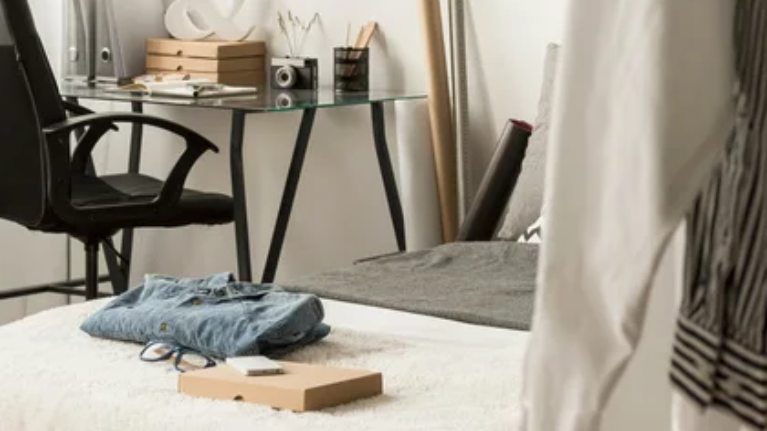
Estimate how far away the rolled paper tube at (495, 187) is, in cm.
347.7
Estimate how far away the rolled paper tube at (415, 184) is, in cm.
387.1
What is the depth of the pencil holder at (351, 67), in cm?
404.7
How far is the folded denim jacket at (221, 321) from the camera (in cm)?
233.8
